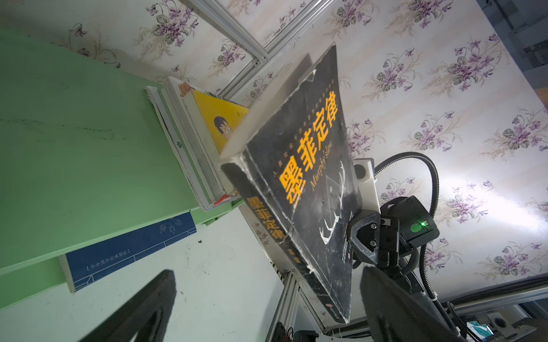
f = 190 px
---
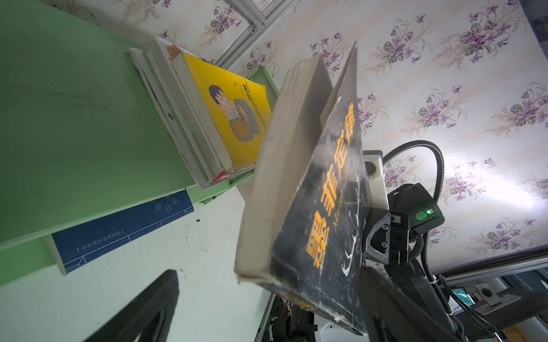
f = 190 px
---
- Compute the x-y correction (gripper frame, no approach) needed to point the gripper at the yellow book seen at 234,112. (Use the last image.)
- left by 53 millimetres, up by 30 millimetres
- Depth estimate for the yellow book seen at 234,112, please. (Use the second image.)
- about 278 millimetres
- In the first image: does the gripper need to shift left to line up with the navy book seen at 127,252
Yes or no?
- yes
